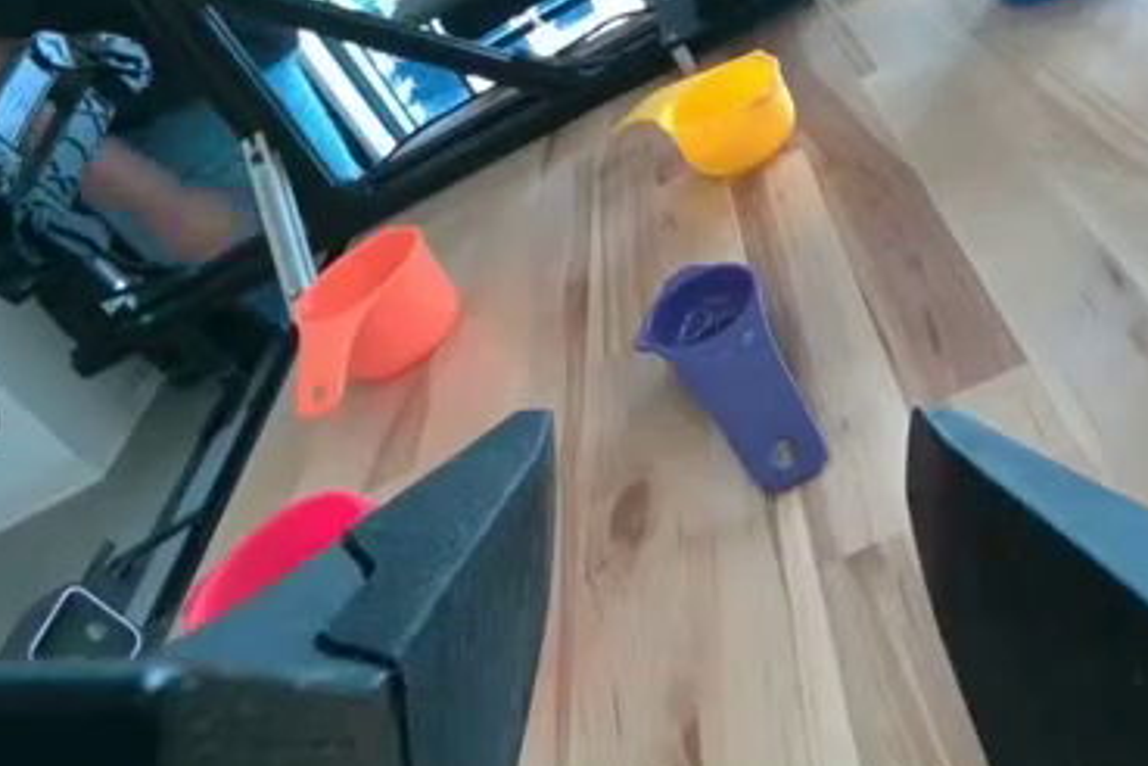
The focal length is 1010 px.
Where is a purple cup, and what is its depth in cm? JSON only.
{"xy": [707, 331], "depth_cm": 43.8}
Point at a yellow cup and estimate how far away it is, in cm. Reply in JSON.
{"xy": [723, 122], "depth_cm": 53.5}
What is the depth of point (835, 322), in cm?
41.1
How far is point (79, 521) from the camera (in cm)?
293.9
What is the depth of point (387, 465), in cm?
50.0
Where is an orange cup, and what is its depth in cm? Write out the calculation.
Pixel: (374, 309)
Endpoints: (300, 356), (442, 271)
Size in pixels = sqrt((442 - 300)^2 + (356 - 271)^2) = 165 px
Real size: about 9.2 cm
Distance from the camera = focal length * real size / size in pixels = 1010 * 9.2 / 165 = 56.3 cm
